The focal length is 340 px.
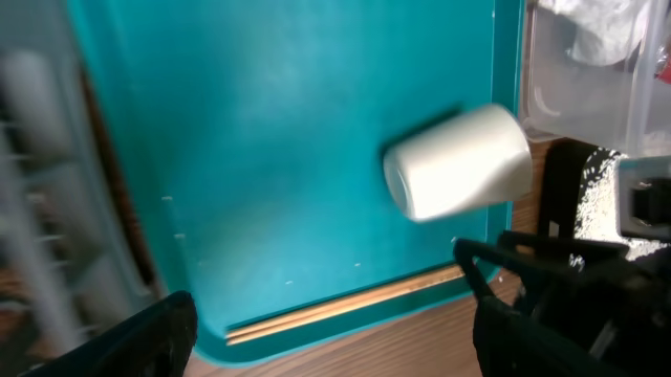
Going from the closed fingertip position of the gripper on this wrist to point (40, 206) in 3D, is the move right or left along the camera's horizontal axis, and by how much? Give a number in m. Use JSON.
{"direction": "left", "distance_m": 0.124}

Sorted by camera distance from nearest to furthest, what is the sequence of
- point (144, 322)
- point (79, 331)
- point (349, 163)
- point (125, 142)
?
point (144, 322)
point (79, 331)
point (125, 142)
point (349, 163)

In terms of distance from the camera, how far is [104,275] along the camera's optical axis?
0.188 m

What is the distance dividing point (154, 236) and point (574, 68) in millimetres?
373

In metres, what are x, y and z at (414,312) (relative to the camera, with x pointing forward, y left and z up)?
(0.321, -0.074, -0.117)

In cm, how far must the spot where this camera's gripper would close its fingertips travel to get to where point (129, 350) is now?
4.9

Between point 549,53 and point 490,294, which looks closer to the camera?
point 490,294

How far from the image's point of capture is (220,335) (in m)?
0.285

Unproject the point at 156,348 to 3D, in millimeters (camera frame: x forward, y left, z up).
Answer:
(76, 40, -36)

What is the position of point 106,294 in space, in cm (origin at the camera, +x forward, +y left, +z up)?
(18.9, 12.9, -5.9)

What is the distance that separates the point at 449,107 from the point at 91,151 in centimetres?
25.5

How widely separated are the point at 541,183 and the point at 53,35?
399 mm

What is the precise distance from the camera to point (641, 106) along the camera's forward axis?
207 millimetres

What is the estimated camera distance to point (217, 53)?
224mm

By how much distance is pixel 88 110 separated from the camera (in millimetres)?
196

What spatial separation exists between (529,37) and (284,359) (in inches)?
14.10

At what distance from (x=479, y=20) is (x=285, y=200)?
21.1 centimetres

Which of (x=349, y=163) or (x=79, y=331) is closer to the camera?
(x=79, y=331)

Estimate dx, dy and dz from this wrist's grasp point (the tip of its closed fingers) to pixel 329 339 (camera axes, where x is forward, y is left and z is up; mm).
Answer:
(209, 5, -101)

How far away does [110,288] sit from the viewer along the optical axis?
19.2 cm

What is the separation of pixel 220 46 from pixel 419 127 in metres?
0.163

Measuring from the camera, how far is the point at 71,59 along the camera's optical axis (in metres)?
0.184

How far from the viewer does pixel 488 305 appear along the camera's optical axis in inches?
3.51

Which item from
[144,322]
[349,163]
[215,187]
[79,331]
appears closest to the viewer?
[144,322]

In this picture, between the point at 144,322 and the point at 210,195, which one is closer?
the point at 144,322

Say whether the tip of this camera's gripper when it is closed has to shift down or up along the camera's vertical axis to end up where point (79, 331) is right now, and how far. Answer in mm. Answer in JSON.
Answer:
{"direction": "down", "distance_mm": 31}

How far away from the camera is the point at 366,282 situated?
315 mm
